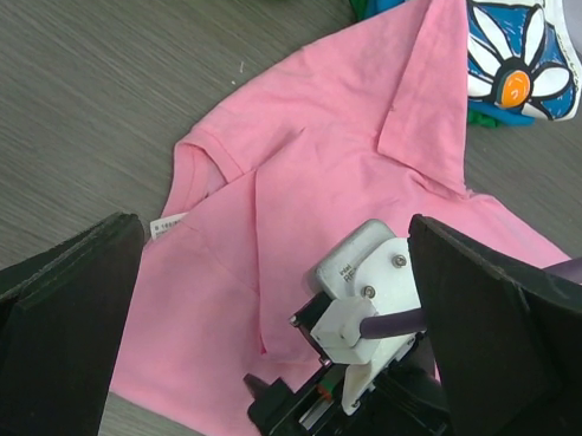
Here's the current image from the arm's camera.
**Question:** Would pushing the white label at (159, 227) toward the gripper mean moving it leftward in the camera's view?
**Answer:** No

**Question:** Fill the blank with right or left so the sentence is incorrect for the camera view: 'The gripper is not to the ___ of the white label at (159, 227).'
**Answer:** Right

